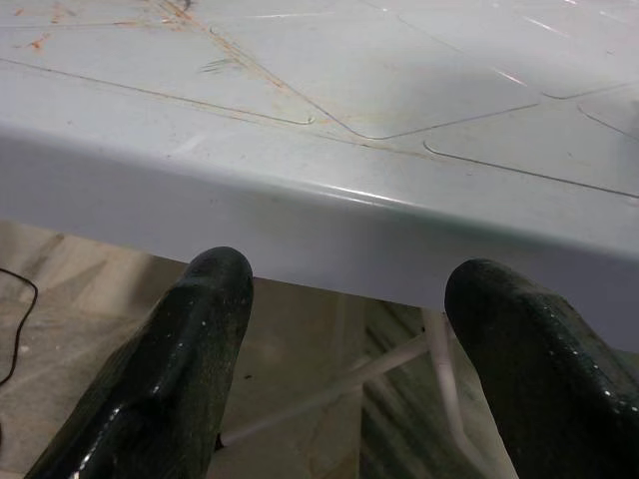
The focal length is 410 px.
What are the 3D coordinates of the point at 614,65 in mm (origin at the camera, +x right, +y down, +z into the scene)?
(193, -117, 269)

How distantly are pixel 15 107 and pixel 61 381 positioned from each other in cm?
83.6

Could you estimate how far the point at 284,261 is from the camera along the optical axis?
0.468 ft

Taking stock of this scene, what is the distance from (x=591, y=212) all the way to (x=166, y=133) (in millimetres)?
146

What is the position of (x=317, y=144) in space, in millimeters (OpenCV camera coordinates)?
(-2, -34, 142)

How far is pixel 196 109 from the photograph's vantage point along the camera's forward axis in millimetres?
145

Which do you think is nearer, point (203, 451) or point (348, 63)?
point (203, 451)

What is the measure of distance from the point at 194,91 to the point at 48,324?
902mm

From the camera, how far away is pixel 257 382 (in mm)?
841

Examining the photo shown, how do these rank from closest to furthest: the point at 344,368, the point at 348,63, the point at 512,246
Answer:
the point at 512,246 < the point at 348,63 < the point at 344,368

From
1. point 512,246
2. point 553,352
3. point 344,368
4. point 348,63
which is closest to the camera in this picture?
point 553,352

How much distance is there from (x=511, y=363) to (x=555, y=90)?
196 millimetres

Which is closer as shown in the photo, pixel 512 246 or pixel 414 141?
pixel 512 246

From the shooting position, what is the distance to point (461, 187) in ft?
0.45

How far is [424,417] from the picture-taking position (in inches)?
33.49

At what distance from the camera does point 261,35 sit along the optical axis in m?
0.20

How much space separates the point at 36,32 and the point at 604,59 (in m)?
0.33

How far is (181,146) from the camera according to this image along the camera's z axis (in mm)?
129

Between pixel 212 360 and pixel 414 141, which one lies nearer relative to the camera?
pixel 212 360

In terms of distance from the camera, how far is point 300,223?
13.1 centimetres

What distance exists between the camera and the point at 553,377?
6.3 cm

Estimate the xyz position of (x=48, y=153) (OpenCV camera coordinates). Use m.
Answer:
(-0.087, -0.028, 0.127)

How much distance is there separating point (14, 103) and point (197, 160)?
0.210ft
